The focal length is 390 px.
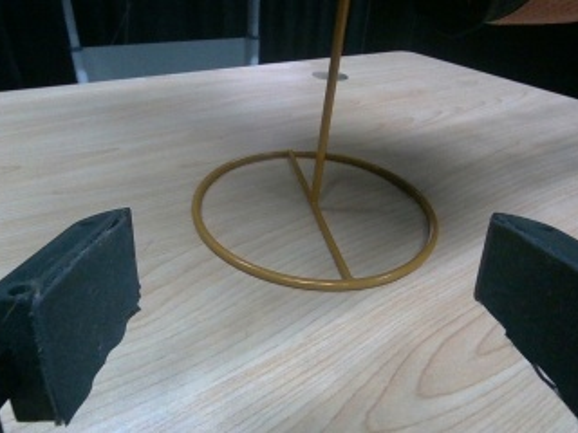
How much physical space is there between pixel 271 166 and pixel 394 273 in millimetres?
141

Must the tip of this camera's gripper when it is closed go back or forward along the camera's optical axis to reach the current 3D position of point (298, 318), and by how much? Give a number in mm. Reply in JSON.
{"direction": "forward", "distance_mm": 73}

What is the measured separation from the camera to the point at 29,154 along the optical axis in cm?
30.6

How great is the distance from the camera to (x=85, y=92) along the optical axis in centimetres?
43.2

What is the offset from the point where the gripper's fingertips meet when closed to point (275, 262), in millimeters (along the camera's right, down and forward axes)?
(-12, 18, 104)

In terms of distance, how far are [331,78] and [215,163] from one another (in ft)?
0.43

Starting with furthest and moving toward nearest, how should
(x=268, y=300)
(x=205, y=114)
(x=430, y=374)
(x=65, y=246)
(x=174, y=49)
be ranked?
(x=174, y=49) → (x=205, y=114) → (x=268, y=300) → (x=430, y=374) → (x=65, y=246)

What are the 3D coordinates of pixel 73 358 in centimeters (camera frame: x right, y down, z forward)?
(-3.9, 2.6, 6.8)

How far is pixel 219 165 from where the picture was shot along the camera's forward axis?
1.017ft

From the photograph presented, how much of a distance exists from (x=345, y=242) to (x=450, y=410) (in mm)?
107

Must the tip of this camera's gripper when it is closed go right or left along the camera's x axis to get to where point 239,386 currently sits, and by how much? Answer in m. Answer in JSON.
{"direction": "left", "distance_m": 0.024}

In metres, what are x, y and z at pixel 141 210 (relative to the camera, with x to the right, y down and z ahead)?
(-0.096, -0.004, 0.252)

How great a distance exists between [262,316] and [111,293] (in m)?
0.11

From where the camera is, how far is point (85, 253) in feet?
0.24

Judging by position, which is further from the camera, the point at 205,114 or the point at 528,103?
the point at 528,103

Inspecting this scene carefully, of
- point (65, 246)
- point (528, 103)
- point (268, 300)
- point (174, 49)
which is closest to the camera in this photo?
point (65, 246)

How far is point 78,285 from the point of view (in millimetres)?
70

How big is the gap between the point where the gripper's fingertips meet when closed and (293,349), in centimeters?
7.7

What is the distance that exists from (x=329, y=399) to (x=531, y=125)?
41.7 centimetres

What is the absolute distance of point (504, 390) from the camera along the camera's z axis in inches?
6.38

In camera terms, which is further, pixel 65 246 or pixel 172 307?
pixel 172 307

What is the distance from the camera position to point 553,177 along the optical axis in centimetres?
33.1

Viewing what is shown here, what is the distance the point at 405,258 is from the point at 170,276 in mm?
131

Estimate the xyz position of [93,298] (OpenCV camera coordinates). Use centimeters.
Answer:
(-3.8, 1.6, 7.4)

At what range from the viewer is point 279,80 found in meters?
0.52

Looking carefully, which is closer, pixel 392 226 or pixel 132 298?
pixel 132 298

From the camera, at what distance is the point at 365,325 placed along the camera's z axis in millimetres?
185
